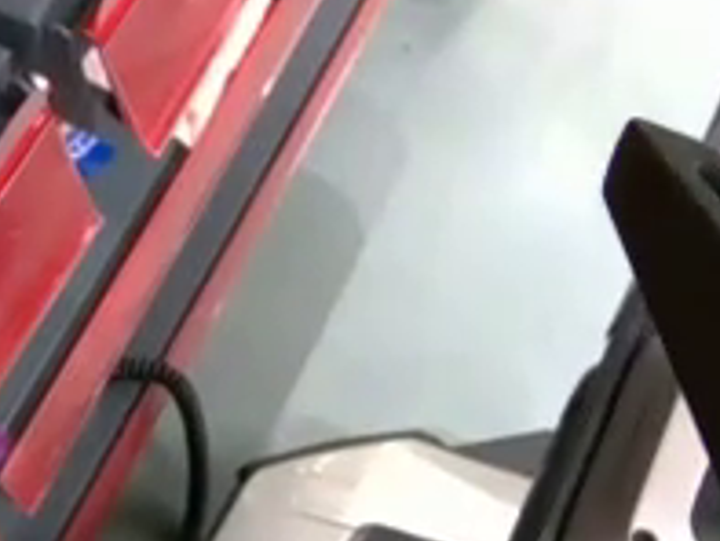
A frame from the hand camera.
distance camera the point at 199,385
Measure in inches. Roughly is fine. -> Close to 48 inches.
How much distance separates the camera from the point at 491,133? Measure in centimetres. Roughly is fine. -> I'd estimate 148 centimetres.
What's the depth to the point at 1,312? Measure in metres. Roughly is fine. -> It's about 0.24 metres away.
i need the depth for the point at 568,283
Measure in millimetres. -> Estimated at 1435 millimetres.
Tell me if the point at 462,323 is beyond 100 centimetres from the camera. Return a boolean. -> True
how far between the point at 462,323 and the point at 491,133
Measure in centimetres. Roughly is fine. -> Around 25 centimetres.
